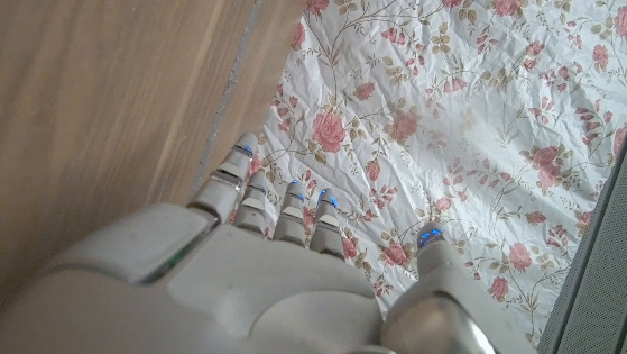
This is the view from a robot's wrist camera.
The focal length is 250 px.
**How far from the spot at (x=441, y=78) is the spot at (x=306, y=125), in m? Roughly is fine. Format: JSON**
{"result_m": 0.33}

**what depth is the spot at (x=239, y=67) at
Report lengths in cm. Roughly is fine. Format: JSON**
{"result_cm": 31}

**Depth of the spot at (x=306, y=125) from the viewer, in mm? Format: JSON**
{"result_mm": 567}

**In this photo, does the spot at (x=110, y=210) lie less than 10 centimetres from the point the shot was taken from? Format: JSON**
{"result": false}

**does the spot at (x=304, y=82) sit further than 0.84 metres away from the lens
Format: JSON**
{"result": false}

